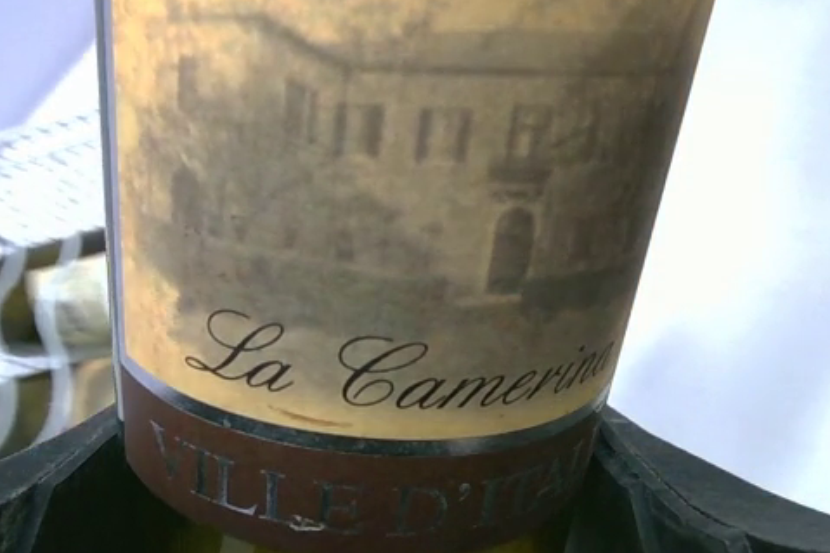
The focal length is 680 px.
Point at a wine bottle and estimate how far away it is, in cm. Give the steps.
Location: (38, 293)
Opposite edges: (39, 245), (45, 354)
Apparent size = sqrt((45 - 39)^2 + (354 - 245)^2) = 109 px
Actual size: about 7.0 cm
Distance from the camera = focal length * actual size / apparent size = 680 * 7.0 / 109 = 43.7 cm
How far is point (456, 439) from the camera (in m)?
0.072
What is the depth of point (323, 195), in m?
0.061
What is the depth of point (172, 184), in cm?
6.5
